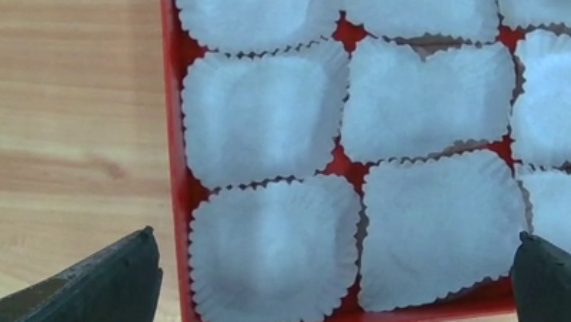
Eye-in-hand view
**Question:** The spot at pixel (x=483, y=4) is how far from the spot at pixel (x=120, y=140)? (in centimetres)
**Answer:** 19.8 cm

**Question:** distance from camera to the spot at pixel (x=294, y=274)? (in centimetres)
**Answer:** 29.3 cm

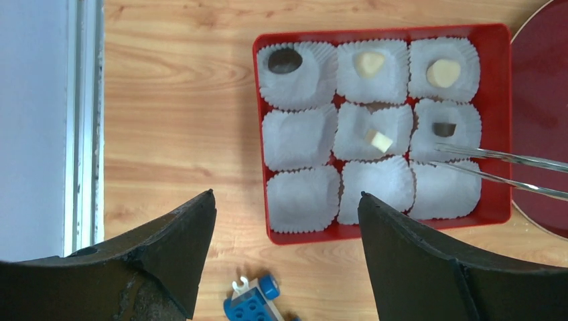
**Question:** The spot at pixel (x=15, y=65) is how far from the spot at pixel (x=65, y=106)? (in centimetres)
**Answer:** 7.4 cm

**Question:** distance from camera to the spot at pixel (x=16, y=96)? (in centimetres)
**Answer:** 29.0 cm

